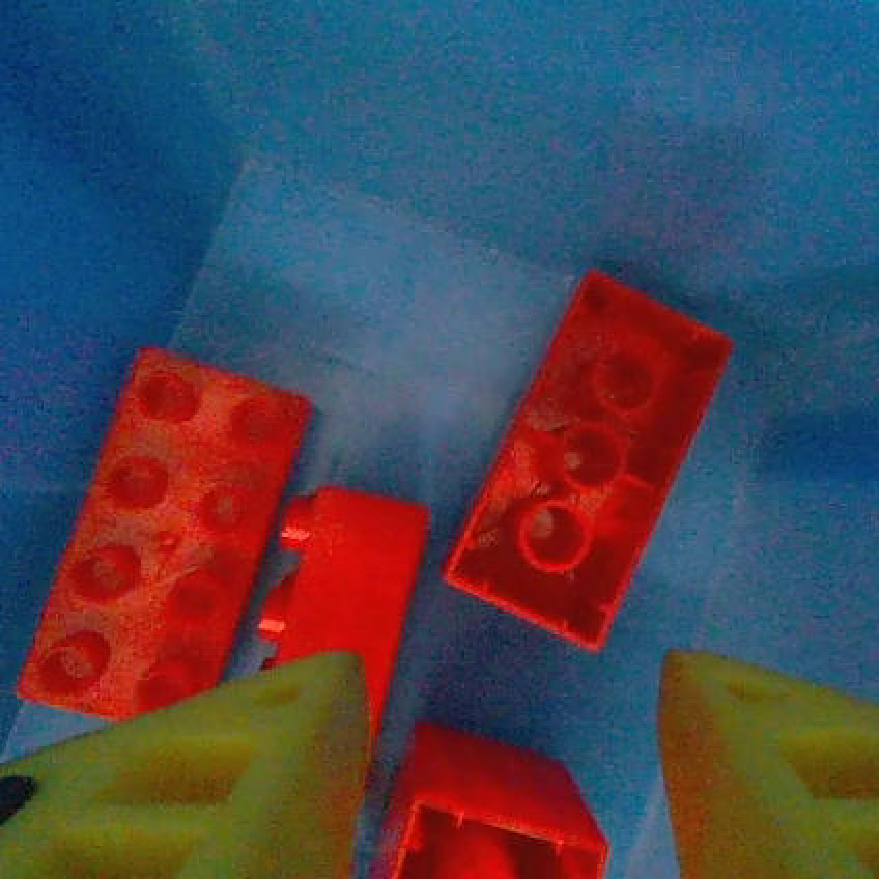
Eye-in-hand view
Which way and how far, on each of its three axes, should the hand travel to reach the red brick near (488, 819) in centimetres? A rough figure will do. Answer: left: 0, down: 4, forward: 1
